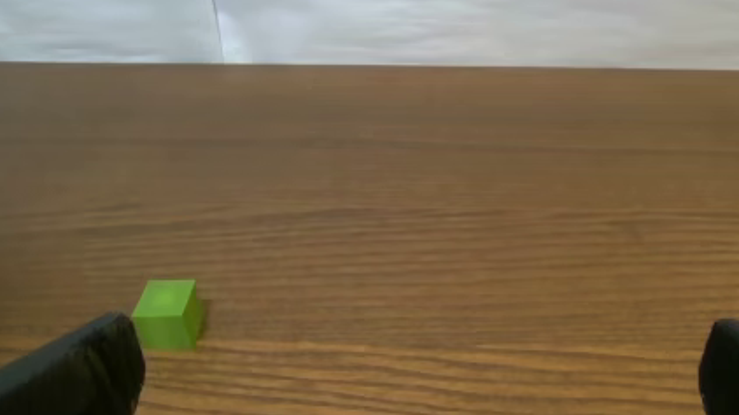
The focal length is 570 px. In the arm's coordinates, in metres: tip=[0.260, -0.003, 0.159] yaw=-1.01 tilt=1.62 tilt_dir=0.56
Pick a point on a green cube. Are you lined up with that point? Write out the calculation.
Green cube: pixel (168, 307)
Going straight down, the gripper lands: below the image
Gap right in the image ≈ -0.139 m
Gap up in the image ≈ 0.137 m
Image right, in the arm's axes = (cos(yaw), sin(yaw)) = (cos(-1.01), sin(-1.01)) = (0.532, -0.847)
Image up, in the arm's axes = (-sin(yaw), cos(yaw)) = (0.847, 0.532)
Move = gap right × image right + gap up × image up = -0.139 × (0.532, -0.847) + 0.137 × (0.847, 0.532) = (0.042, 0.191) m
New position = tip + move = (0.260, -0.003) + (0.042, 0.191) = (0.302, 0.188) m
Distance to move = √(0.042² + 0.191²) = 0.196 m
Lined up (within 0.02 m)? 0.196 ≥ 0.02, so no
